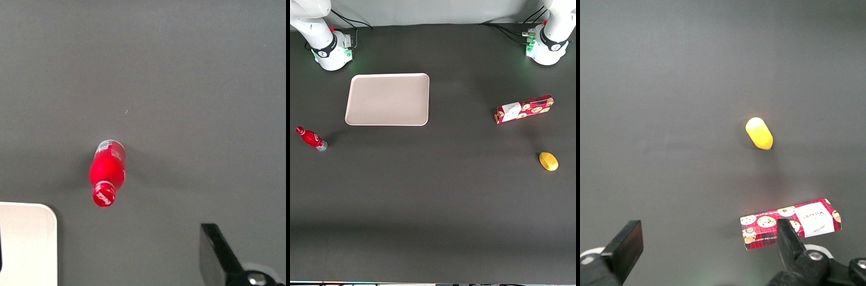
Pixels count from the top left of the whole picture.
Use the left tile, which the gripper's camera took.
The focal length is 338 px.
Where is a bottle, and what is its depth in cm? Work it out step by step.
Location: (106, 171)
Endpoints: (89, 173), (125, 173)
Apparent size = 125 - 89 = 36 px
Real size ≈ 5.1 cm
Depth = focal length · real size / apparent size = 338 · 5.1 / 36 = 47.9 cm
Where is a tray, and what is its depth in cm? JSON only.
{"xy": [22, 262], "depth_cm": 63.6}
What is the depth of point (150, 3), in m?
0.56
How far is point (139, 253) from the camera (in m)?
0.63
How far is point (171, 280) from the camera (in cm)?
63.8
